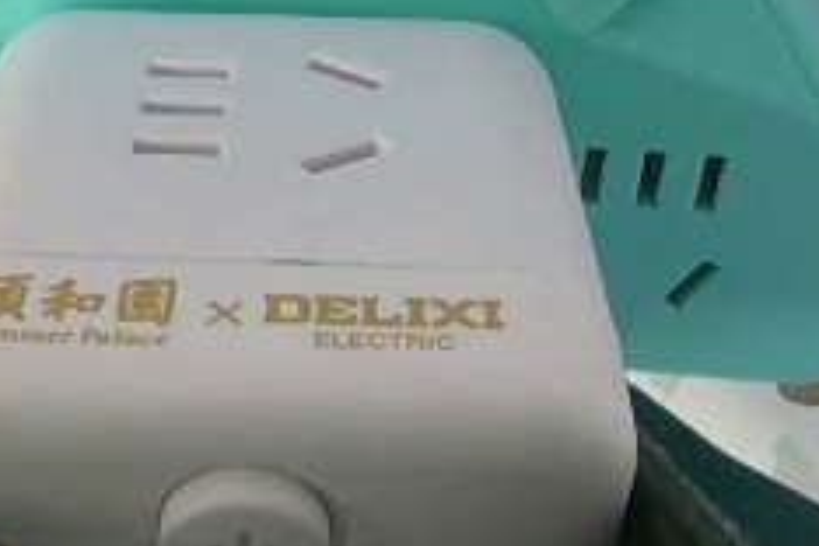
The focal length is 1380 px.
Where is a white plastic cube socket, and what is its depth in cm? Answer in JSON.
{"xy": [250, 435], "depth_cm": 9.6}
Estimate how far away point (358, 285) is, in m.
0.103
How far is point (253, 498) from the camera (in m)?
0.097
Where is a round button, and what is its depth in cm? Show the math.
Position in the image: (239, 530)
Endpoints: (159, 537), (330, 537)
Size in pixels = 330 − 159 = 171 px
Physical size ≈ 1.2 cm
Depth = focal length × physical size ÷ size in pixels = 1380 × 1.2 ÷ 171 = 9.7 cm
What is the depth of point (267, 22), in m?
0.134
